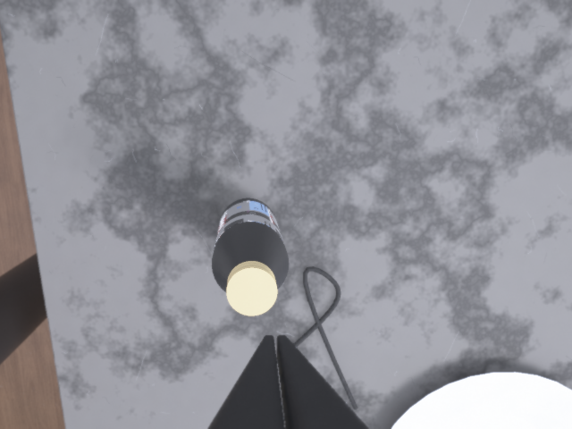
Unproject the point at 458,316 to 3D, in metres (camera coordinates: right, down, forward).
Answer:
(0.173, 0.104, 0.465)

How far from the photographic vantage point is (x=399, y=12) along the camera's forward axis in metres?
0.398

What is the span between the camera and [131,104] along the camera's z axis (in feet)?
1.280

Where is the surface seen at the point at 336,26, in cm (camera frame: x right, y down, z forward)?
(4.4, -16.5, 39.5)

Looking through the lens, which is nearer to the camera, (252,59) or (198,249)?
(252,59)

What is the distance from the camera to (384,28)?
39.9 cm

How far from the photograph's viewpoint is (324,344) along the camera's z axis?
45.4 cm

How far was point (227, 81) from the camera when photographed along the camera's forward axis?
0.395 meters

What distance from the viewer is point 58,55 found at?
1.232 feet

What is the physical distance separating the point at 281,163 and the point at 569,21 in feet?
0.927

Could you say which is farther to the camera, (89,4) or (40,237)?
(40,237)

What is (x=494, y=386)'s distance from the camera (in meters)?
0.468

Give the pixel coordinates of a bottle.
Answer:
(249, 256)

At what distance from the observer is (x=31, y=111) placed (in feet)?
1.255

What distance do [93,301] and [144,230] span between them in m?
0.090

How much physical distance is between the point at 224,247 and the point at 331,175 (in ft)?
0.530

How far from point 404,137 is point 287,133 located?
0.357 feet
